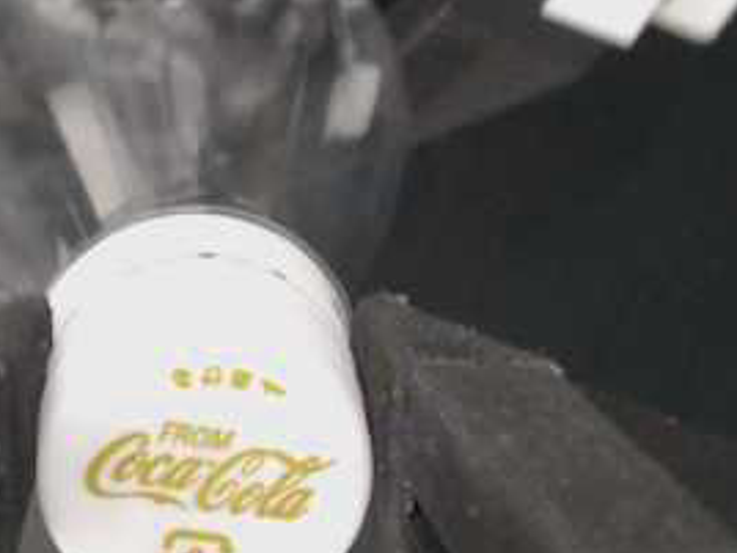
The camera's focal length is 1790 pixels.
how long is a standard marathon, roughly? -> About 42.2 km
Taking 12 in as the threshold, is the point at x=163, y=466 beyond it from the camera? Answer in JSON. -> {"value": false}
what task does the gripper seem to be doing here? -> Probably gripping a bottle by its cap
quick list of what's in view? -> White cap with gold lettering, clear bottle-like object, dark gripper fingers, white pieces at top right, dark background
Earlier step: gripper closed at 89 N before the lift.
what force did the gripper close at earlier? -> The gripper closed at 89 N.
Range to the white bottle cap seen at x=199, y=449? Use inches. Answer in JSON. -> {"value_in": 6.5}
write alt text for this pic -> A white cap with gold Coca-Cola lettering sits between dark gripper fingers, with a clear object behind it.
